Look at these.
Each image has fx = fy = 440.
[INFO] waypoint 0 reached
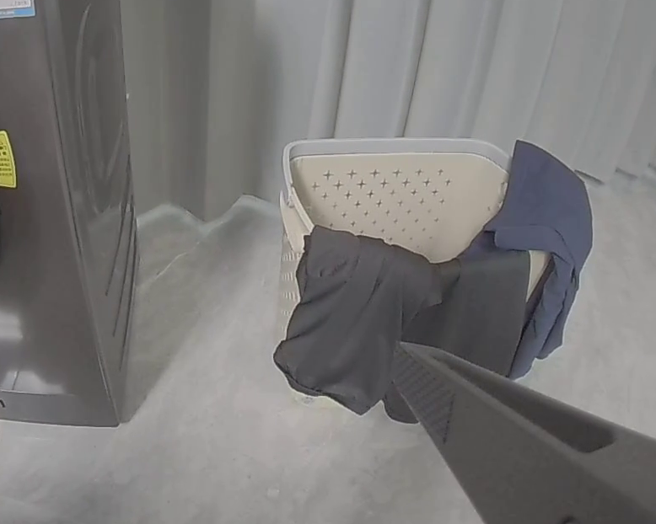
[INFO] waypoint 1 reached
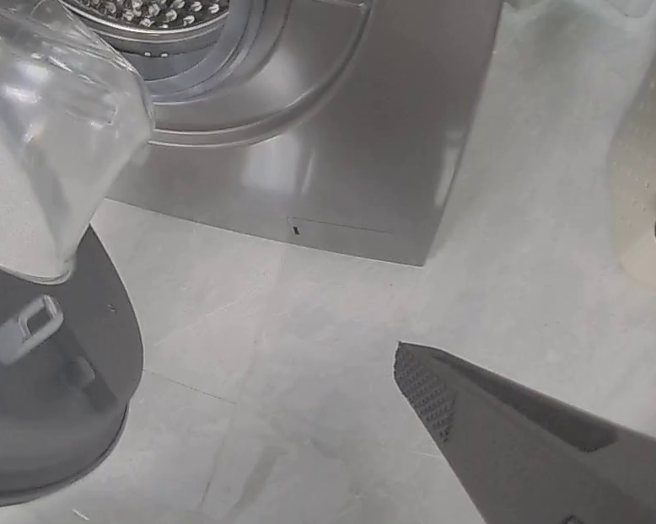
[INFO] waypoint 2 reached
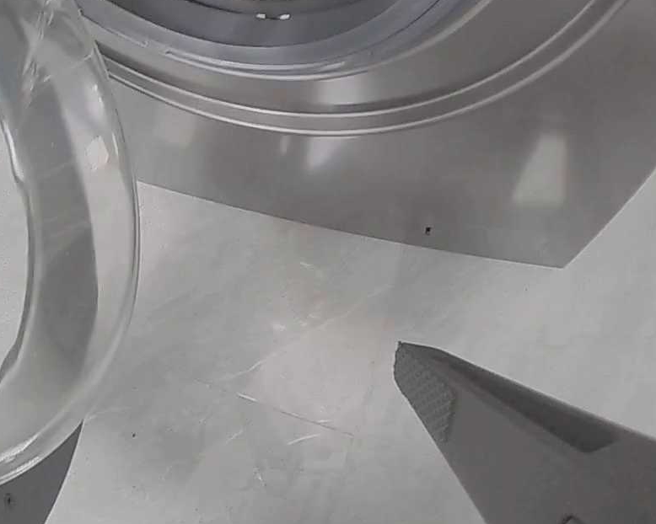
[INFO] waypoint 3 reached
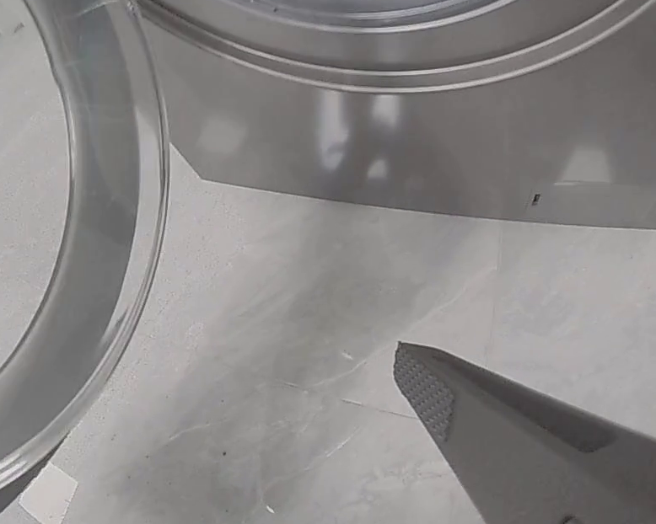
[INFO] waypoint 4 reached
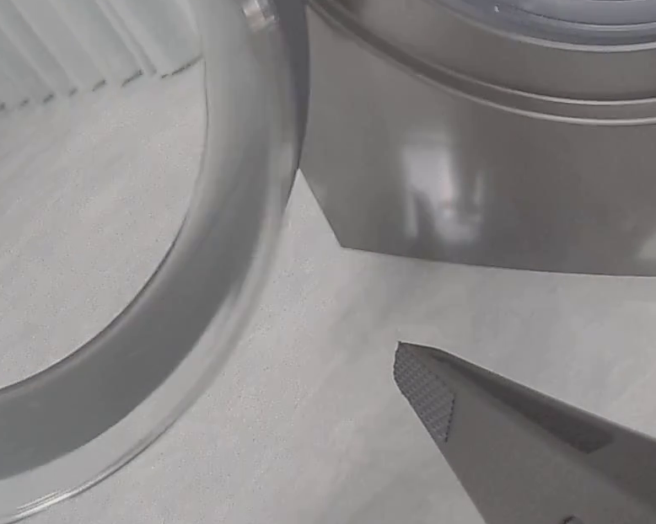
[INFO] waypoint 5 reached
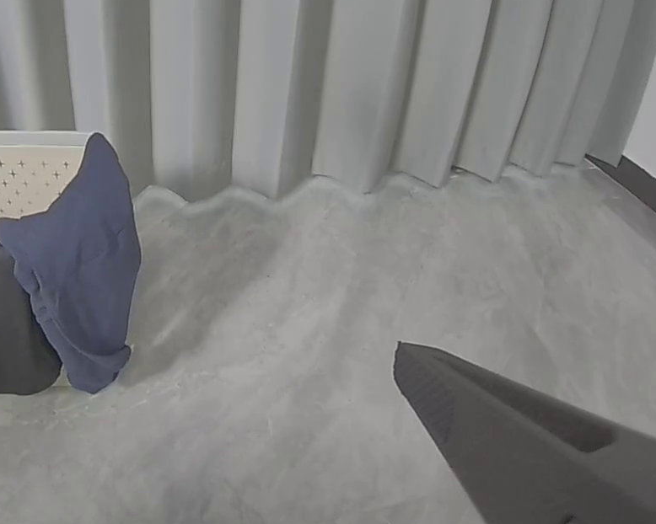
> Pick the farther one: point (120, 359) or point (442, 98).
point (442, 98)
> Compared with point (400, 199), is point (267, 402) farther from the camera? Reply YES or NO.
NO
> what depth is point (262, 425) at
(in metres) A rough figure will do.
0.70
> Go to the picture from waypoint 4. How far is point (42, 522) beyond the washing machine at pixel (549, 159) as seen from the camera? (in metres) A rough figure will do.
0.15
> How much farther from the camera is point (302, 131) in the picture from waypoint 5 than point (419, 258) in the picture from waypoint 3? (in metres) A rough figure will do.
0.53
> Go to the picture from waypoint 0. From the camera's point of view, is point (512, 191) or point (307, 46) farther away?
point (307, 46)
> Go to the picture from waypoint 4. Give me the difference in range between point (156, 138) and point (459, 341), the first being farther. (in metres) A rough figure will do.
0.43
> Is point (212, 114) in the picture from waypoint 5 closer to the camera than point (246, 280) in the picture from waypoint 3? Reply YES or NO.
NO
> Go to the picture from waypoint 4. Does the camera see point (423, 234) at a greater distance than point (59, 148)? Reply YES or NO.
NO
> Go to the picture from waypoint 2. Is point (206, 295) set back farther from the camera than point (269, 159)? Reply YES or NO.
YES
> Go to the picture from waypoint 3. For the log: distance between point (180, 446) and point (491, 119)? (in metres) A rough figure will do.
0.48
